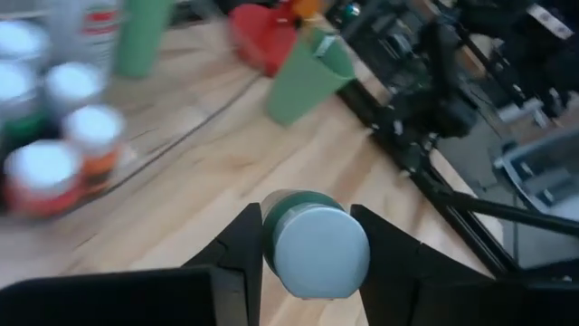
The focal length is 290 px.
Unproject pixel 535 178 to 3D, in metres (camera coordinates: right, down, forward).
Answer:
(1.672, 0.085, 1.987)

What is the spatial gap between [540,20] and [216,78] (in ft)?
1.256

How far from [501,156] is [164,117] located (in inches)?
96.58

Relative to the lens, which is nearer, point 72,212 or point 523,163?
point 72,212

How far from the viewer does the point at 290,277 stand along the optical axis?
76 millimetres

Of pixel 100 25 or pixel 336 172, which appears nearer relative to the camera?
pixel 100 25

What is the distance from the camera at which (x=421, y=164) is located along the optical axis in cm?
56.4

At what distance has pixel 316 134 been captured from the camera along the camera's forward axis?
47.3cm

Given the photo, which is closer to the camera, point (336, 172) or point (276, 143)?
point (276, 143)

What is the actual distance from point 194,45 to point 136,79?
113 mm

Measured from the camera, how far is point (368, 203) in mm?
467

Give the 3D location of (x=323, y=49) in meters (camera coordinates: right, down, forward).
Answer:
(0.042, -0.154, 0.386)

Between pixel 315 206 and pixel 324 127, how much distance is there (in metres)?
0.427

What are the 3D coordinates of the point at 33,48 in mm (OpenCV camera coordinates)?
(-162, -74, 183)

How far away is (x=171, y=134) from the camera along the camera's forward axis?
1.073 ft

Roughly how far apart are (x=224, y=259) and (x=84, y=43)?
10.07 inches

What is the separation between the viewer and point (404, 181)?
0.559m

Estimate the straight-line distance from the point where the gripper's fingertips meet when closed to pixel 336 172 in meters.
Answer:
0.353

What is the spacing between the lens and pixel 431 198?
0.573 meters

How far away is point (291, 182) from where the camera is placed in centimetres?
39.5

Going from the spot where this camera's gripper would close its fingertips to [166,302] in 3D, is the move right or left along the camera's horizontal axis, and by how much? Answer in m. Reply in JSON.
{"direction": "left", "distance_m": 0.025}

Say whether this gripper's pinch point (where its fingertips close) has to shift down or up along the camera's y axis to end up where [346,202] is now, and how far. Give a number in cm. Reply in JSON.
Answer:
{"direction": "down", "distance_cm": 3.4}

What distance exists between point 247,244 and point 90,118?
0.543 feet

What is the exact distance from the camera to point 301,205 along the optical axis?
0.089 metres

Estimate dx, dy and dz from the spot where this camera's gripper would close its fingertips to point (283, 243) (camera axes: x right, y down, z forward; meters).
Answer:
(-0.012, 0.001, -0.034)

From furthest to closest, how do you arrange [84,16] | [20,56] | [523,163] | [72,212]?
[523,163] → [72,212] → [84,16] → [20,56]

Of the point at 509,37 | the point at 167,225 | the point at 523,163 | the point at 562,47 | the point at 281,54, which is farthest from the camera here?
the point at 523,163
